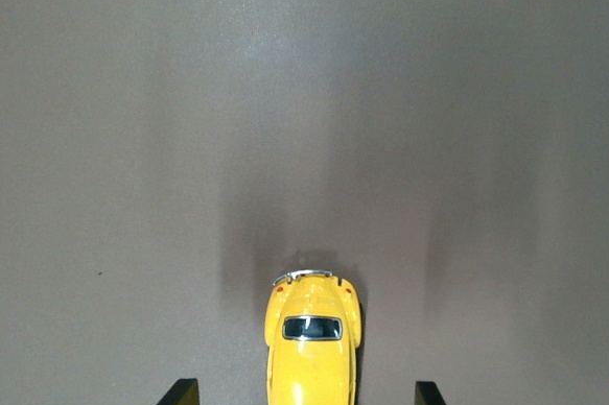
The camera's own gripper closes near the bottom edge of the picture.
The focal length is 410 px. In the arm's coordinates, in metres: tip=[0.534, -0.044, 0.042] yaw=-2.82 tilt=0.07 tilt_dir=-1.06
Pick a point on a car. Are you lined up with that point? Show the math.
Car: at (310, 396)
Spot straight below the gripper: (313, 373)
Gap right in the picture ≈ -0.001 m
Gap up in the picture ≈ -0.010 m
Picture right, in the arm's axes = (cos(yaw), sin(yaw)) = (cos(-2.82), sin(-2.82)) = (-0.949, -0.316)
Picture up, in the arm's axes = (-sin(yaw), cos(yaw)) = (0.316, -0.949)
Move = gap right × picture right + gap up × picture up = -0.001 × (-0.949, -0.316) + (-0.010) × (0.316, -0.949) = (-0.002, 0.010) m
Goal = tip + move = (0.534, -0.044) + (-0.002, 0.010) = (0.532, -0.034) m
Distance to move = √((-0.002)² + 0.010²) = 0.010 m
Lined up (within 0.02 m)? 0.010 < 0.02, so yes
